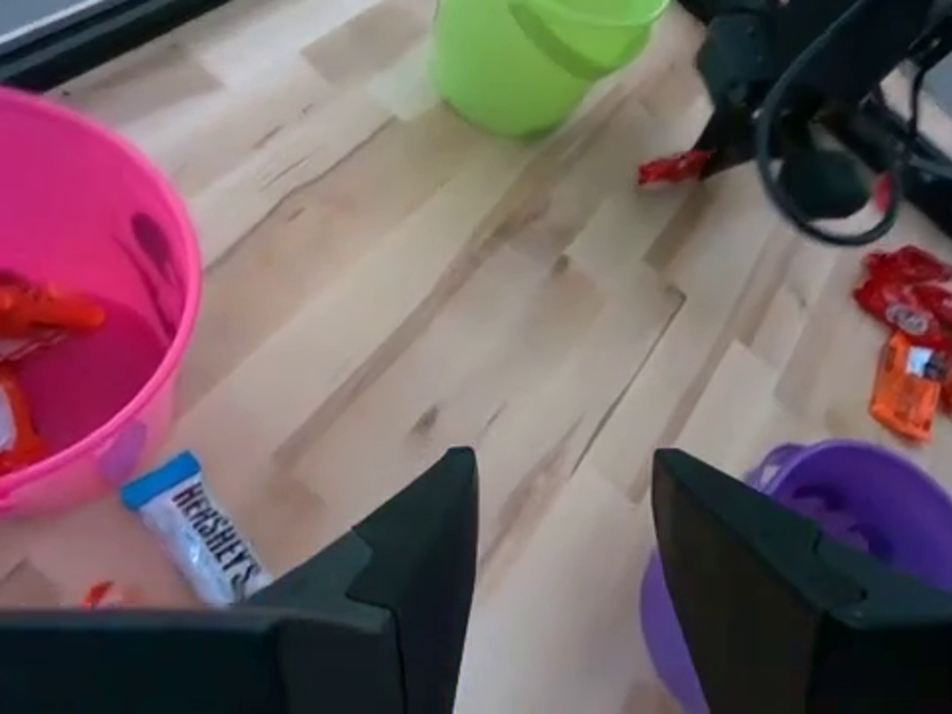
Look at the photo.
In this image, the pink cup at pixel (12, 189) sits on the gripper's left.
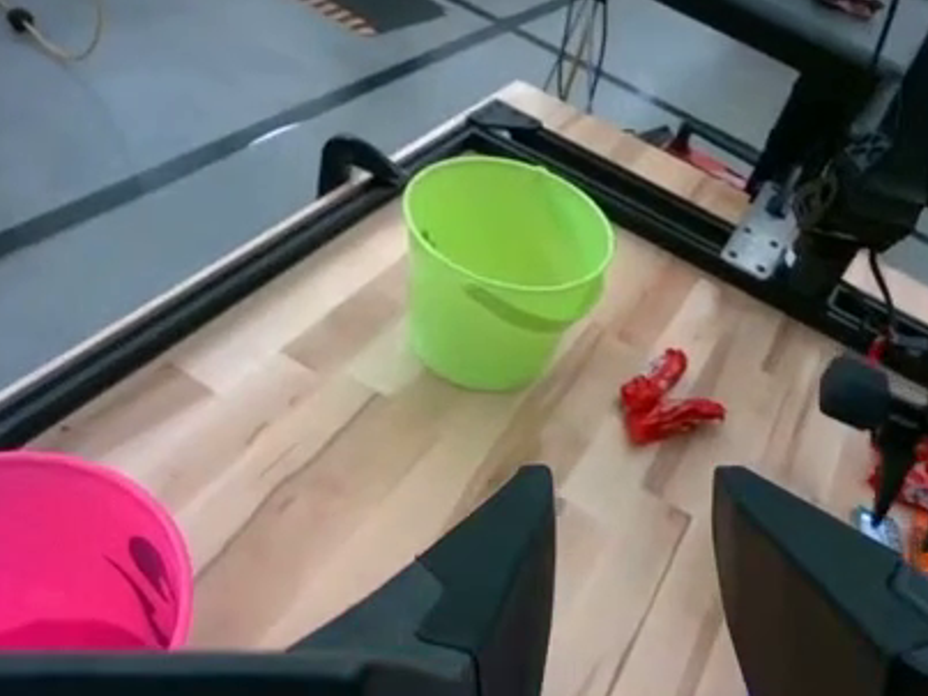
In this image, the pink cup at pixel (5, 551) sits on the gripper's left.
